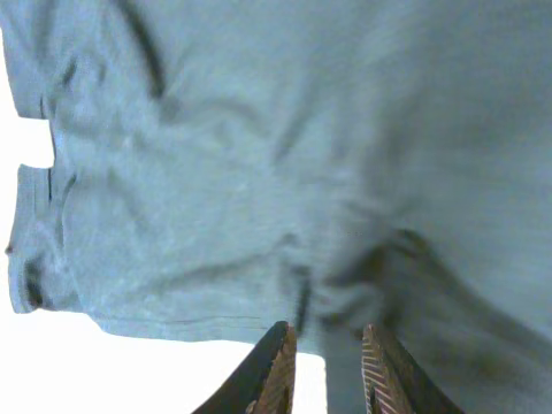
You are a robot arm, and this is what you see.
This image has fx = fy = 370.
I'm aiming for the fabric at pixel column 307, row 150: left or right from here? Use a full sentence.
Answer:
With respect to the fingers, the fabric at pixel column 307, row 150 is located on the left.
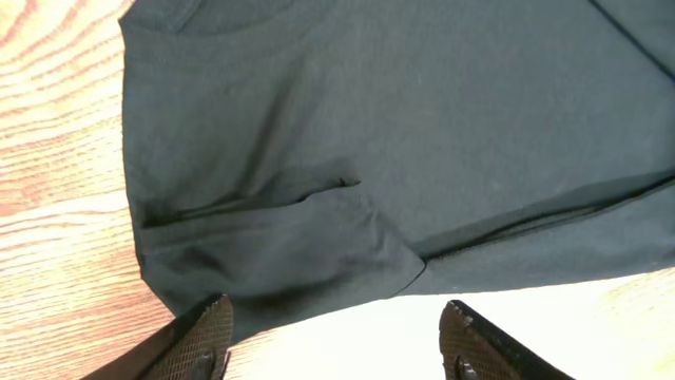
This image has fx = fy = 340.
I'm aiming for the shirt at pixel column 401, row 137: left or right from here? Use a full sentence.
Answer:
With respect to the fingers, the shirt at pixel column 401, row 137 is located on the right.
